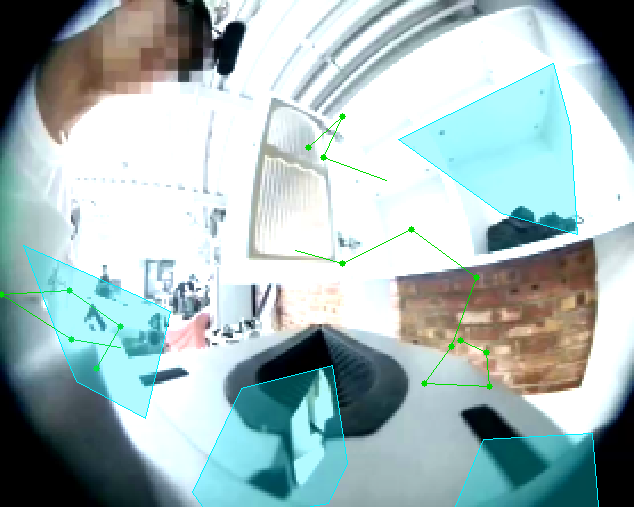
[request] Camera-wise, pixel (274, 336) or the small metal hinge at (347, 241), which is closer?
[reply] pixel (274, 336)
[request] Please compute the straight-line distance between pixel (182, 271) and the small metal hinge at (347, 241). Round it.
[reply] around 182 inches
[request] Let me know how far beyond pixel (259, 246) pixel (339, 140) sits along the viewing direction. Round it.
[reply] around 10 inches
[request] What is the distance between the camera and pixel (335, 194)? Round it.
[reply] around 17 inches
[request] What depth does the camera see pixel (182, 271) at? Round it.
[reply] around 124 inches
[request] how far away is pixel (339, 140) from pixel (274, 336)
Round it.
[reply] around 26 inches
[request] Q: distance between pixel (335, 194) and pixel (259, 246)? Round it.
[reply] around 11 inches
